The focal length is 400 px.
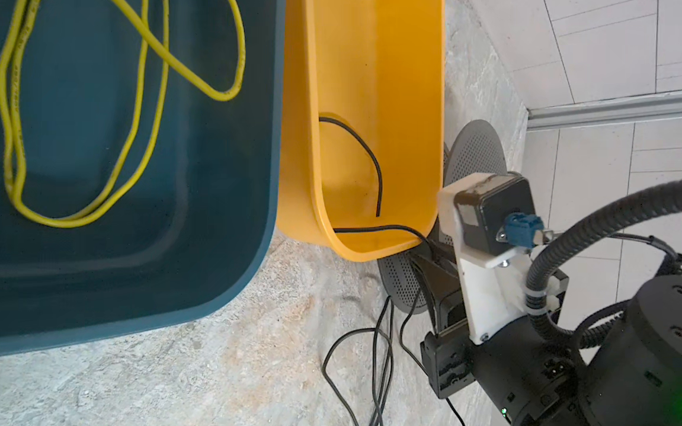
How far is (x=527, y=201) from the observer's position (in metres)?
0.21

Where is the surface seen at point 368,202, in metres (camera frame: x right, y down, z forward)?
(0.023, -0.007, 0.357)

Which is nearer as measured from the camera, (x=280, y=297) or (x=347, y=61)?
(x=280, y=297)

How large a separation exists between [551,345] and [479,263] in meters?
0.07

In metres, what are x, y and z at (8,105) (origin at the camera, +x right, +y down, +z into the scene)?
(-0.132, -0.040, 0.162)

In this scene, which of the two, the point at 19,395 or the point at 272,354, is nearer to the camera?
the point at 19,395

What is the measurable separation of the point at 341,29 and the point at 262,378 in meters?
0.26

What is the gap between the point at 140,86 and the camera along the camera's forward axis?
0.20 metres

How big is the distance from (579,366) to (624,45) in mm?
602

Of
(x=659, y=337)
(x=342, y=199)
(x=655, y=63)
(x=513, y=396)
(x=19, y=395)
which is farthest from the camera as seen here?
(x=655, y=63)

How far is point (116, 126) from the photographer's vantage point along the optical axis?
0.20 m

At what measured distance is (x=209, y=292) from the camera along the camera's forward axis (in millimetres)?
175

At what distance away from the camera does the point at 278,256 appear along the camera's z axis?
28.8 centimetres

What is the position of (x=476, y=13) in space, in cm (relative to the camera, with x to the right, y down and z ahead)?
(18.2, -24.7, 56.1)

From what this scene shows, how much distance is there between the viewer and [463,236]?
0.22 m

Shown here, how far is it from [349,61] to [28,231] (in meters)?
0.25

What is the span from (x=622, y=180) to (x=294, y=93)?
741 mm

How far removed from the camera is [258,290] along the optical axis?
0.896 feet

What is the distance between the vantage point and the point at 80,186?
18.5 cm

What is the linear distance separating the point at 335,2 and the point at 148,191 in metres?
0.21

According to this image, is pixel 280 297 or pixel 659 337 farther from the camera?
pixel 280 297

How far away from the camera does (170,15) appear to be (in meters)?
0.22

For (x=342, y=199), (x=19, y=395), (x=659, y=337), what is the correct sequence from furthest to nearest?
(x=342, y=199), (x=19, y=395), (x=659, y=337)
